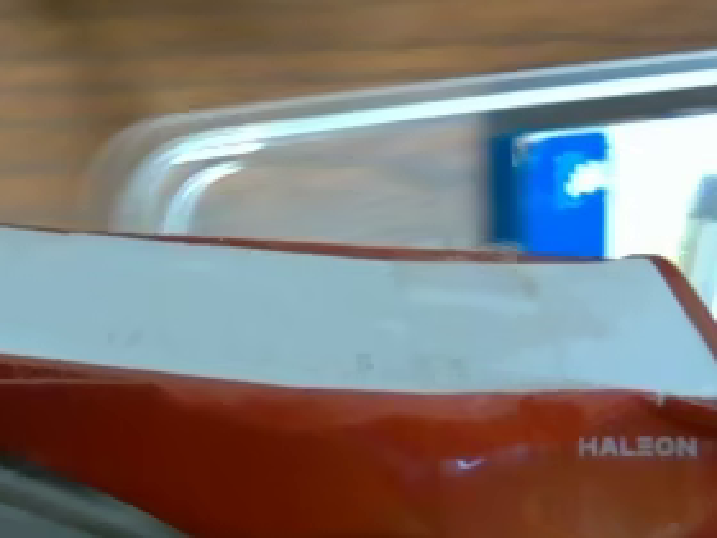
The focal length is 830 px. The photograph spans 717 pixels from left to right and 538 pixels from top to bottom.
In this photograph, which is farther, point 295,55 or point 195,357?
point 295,55

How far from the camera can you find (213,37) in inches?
10.52

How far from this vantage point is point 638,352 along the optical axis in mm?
69

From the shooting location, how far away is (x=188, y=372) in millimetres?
60

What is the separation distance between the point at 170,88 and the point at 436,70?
0.089 m

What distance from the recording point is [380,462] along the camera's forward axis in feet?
0.191

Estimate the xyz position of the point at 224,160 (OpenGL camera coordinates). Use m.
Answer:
(-0.045, 0.035, -0.273)

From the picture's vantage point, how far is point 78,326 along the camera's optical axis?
0.209 ft

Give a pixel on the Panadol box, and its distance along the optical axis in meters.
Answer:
[298, 508], 0.058 meters

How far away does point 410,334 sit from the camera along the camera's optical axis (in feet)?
0.225

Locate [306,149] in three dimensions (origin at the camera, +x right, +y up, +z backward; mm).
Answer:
(-18, 39, -280)

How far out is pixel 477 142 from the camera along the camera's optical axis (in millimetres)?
296

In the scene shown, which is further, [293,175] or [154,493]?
[293,175]

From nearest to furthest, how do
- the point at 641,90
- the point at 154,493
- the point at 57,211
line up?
the point at 154,493
the point at 57,211
the point at 641,90

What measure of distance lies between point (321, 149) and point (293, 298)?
0.701 ft

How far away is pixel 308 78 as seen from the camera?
10.91 inches

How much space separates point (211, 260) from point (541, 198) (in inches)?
8.12

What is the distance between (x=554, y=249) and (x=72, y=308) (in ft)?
0.737
